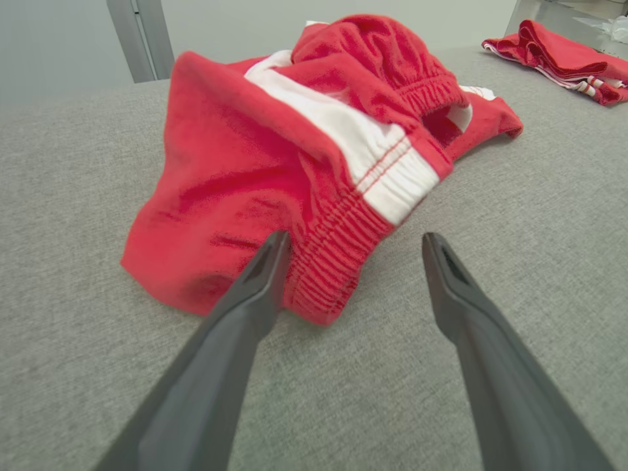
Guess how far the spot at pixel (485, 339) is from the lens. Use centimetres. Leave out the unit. 6
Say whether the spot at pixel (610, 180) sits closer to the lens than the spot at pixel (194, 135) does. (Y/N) N
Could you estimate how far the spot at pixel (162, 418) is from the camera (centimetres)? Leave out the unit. 6
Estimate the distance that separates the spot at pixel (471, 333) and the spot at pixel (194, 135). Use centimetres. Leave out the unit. 12
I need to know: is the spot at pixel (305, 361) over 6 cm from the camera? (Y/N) Y
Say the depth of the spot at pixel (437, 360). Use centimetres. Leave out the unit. 12
